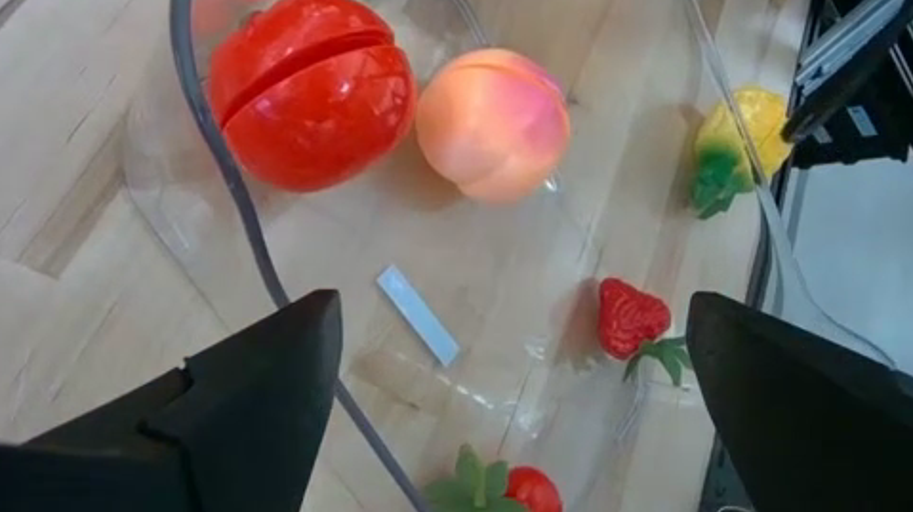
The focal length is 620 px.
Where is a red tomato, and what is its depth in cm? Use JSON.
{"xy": [313, 86], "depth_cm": 15.0}
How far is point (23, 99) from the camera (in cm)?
15.5
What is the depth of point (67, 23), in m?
0.162
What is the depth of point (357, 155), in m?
0.163
